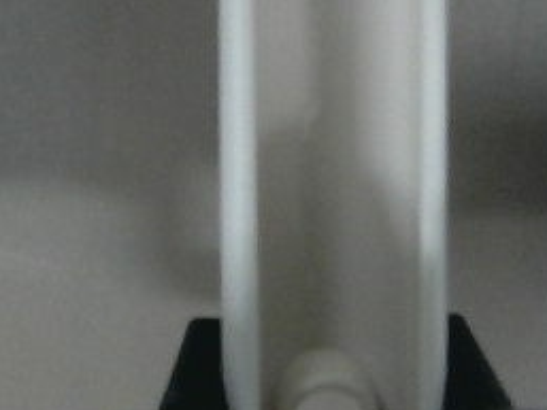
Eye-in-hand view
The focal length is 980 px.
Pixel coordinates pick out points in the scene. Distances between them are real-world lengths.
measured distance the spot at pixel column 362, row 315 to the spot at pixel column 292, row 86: 3.9 cm
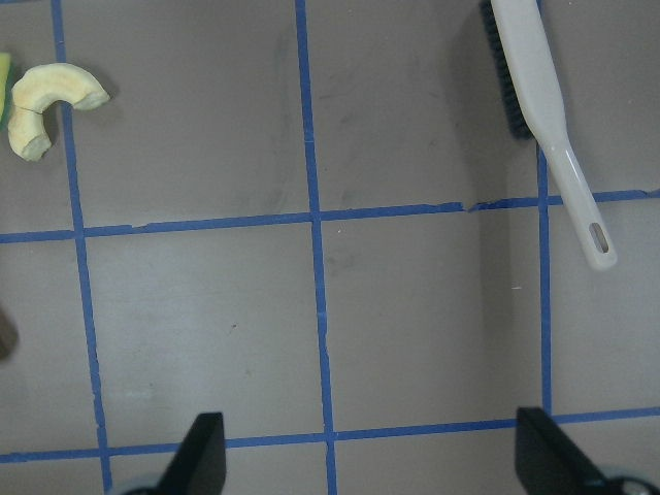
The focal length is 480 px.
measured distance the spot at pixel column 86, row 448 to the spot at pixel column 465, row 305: 43.8 cm
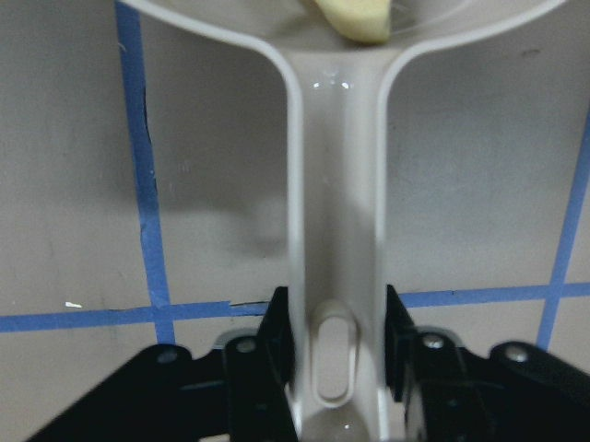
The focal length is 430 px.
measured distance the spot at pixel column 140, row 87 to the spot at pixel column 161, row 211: 6.0 cm
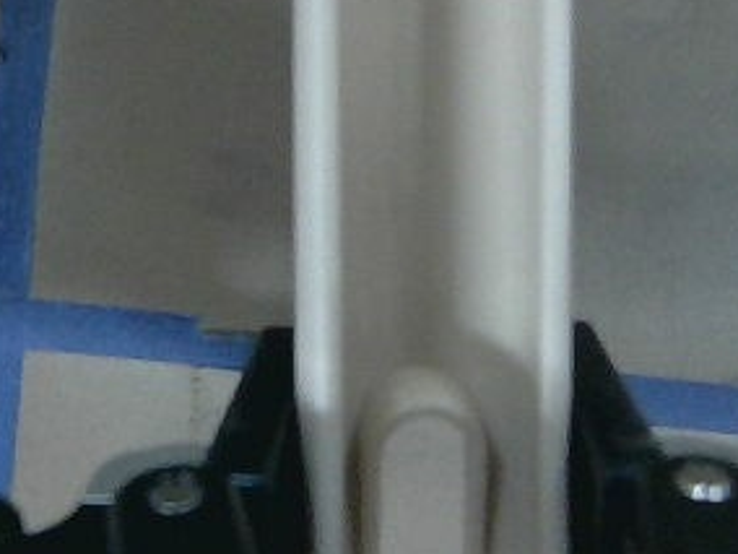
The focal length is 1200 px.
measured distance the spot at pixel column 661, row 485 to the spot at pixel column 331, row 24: 6.4 cm
